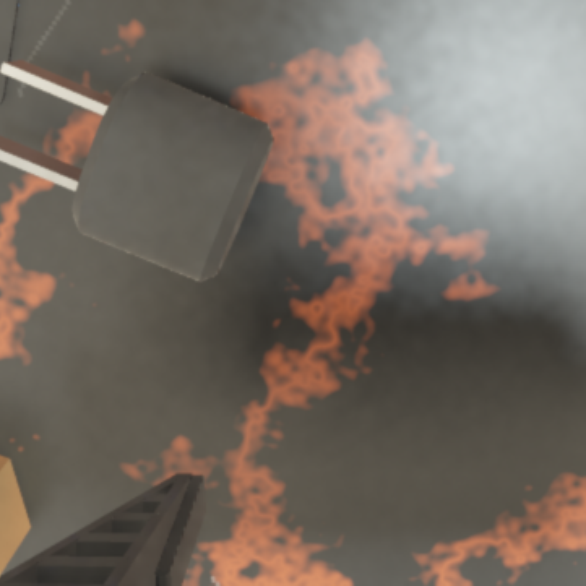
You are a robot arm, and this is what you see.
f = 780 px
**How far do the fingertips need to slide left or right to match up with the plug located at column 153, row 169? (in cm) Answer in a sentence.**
The side-to-side move that centers the gripper on the plug located at column 153, row 169 is 4.1 centimetres left.

